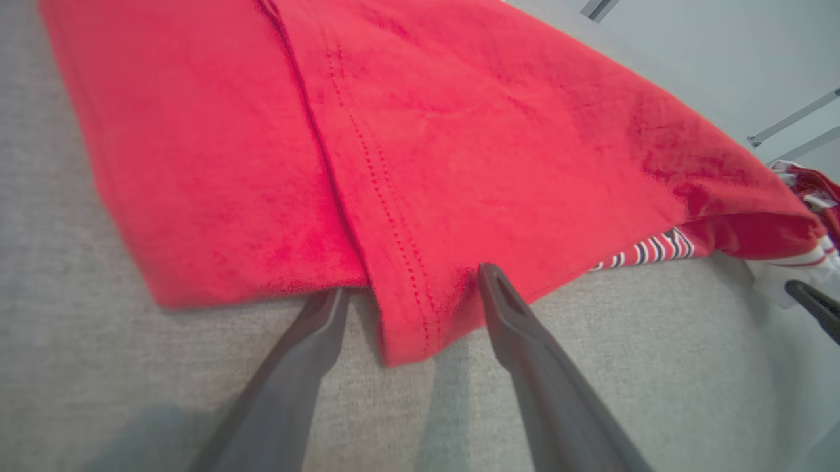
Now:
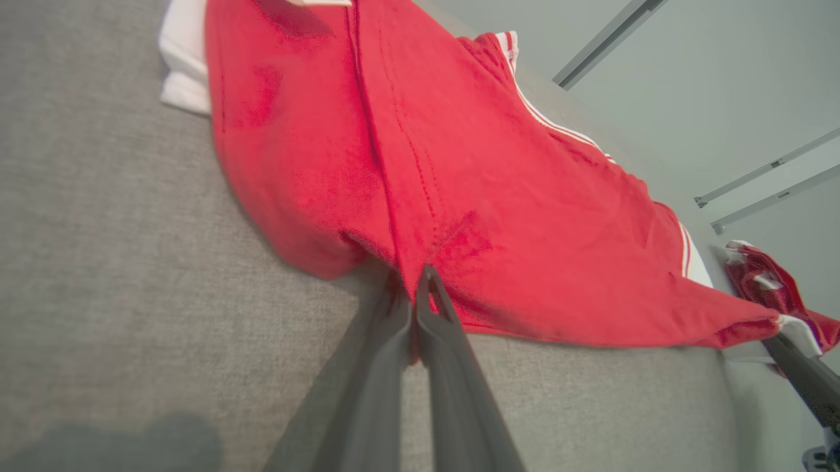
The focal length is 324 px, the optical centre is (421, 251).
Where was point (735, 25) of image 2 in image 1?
out of view
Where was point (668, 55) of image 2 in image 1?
out of view
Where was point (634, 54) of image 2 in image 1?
out of view
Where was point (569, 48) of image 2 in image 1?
out of view
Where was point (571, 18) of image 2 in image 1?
out of view
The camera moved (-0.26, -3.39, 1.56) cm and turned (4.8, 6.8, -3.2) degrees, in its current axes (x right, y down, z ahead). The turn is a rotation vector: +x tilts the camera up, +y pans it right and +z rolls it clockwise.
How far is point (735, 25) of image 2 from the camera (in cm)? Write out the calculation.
Same point in image 1: out of view, so can't triangulate
Estimated depth ≈ 65.9 cm
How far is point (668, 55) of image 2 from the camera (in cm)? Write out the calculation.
Same point in image 1: out of view, so can't triangulate
Estimated depth ≈ 71.3 cm
